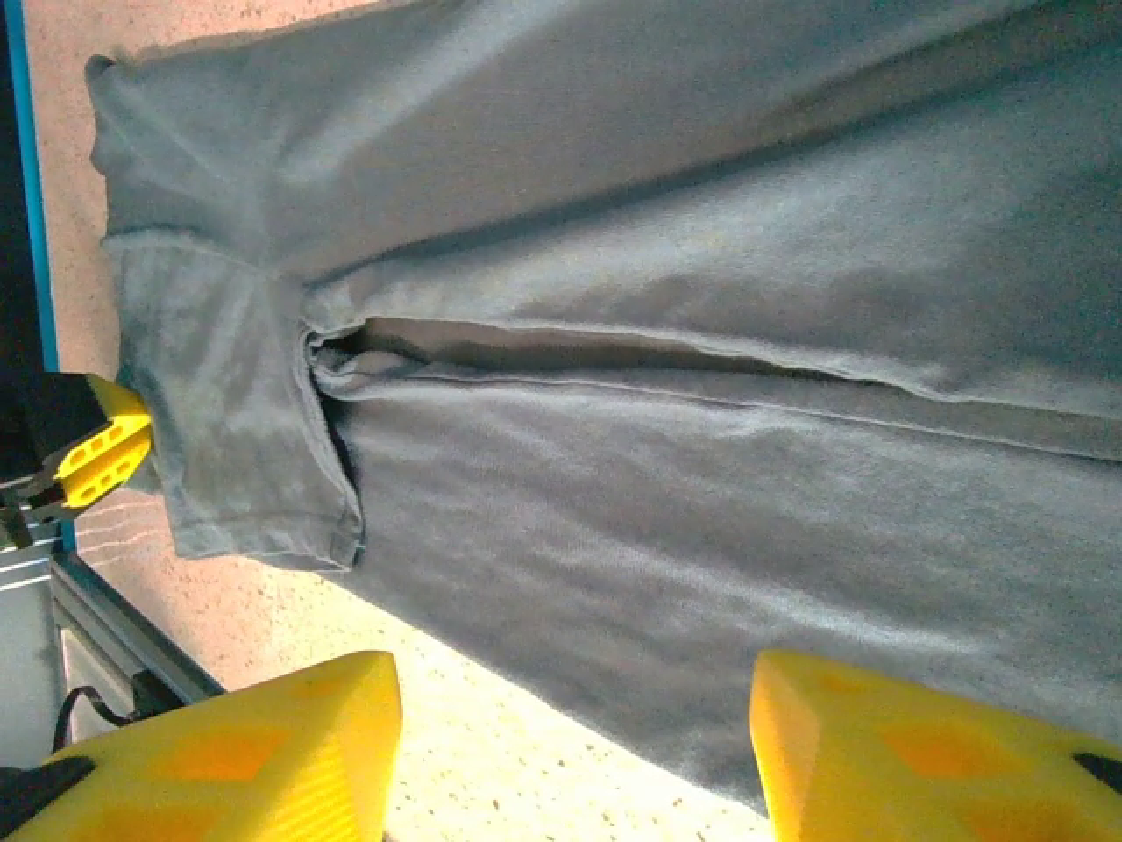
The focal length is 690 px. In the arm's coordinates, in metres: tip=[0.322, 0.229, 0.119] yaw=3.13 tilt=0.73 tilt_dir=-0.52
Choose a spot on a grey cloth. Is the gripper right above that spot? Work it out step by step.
Grey cloth: pixel (663, 341)
Going straight down, the gripper lands at: (830, 517)
Gap right in the picture: about -0.049 m
Gap up in the picture: about 0.045 m
Picture right, in the arm's axes = (cos(yaw), sin(yaw)) = (cos(3.13), sin(3.13)) = (-1.000, 0.012)
Picture up, in the arm's axes = (-sin(yaw), cos(yaw)) = (-0.012, -1.000)
Move = gap right * picture right + gap up * picture up = -0.049 * (-1.000, 0.012) + 0.045 * (-0.012, -1.000) = (0.048, -0.046) m
Goal = tip + move = (0.322, 0.229) + (0.048, -0.046) = (0.370, 0.183) m
Distance to move = sqrt(0.048^2 + (-0.046)^2) = 0.066 m
Lined up (within 0.02 m)? 0.066 >= 0.02, so no
